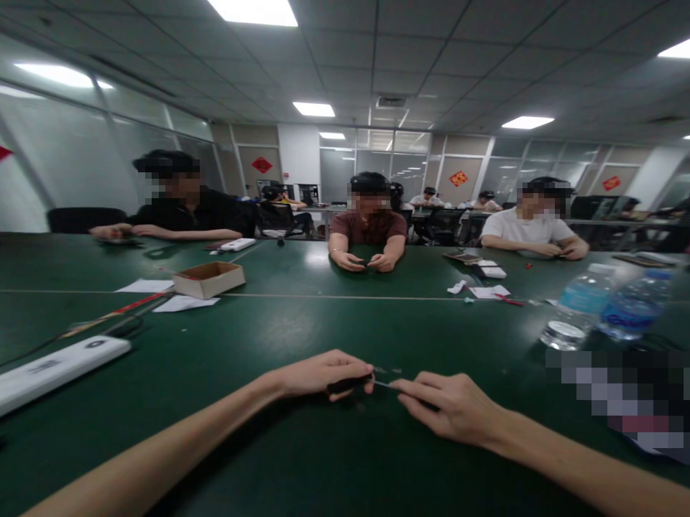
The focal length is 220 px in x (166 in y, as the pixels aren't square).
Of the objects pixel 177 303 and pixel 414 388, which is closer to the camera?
pixel 414 388

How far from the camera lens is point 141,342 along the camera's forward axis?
1.456ft

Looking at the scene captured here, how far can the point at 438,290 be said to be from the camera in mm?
628

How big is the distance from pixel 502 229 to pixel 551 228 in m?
0.340

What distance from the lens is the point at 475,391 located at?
0.244 m

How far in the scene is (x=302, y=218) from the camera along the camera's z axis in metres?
3.116

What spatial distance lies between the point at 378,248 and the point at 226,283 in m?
0.714

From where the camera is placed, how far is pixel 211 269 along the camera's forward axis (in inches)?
27.91

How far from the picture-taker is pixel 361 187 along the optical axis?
3.487 feet

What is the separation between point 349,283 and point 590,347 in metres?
0.595

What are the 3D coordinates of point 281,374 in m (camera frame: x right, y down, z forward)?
(-0.076, 0.189, 0.285)

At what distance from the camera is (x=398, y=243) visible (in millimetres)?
986

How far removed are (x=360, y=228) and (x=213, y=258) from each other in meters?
0.659

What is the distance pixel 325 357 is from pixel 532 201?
1491 millimetres

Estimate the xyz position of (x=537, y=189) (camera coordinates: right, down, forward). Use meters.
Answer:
(1.053, -0.500, 1.092)

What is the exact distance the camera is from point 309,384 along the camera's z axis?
0.904ft

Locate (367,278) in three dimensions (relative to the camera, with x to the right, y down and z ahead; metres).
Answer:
(0.079, 0.089, 0.733)

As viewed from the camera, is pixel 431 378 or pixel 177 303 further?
pixel 177 303

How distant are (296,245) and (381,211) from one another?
481mm

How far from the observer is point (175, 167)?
1.207m
